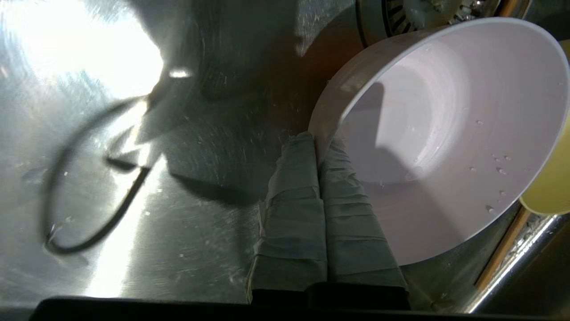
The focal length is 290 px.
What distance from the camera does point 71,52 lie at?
0.124 metres

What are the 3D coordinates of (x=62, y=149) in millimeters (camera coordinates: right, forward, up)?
(-109, 138, 6)

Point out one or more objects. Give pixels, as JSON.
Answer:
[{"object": "pink bowl", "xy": [445, 133]}]

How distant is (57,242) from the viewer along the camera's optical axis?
153 mm

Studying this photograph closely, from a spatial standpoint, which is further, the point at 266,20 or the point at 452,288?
the point at 452,288

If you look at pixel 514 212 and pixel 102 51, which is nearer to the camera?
pixel 102 51

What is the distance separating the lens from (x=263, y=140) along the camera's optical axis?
0.552ft

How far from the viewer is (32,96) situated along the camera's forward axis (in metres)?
0.126

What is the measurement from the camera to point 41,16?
0.116 meters

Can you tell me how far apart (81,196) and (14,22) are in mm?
82

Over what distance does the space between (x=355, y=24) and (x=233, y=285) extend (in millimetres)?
184

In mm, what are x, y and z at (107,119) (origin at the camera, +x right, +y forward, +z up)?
(-88, 139, 20)

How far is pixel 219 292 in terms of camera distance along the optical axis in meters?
0.199

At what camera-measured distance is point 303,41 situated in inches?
6.03

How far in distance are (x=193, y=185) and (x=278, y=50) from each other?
89 mm

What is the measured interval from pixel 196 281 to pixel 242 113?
116mm

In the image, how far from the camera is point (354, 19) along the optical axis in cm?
15.7
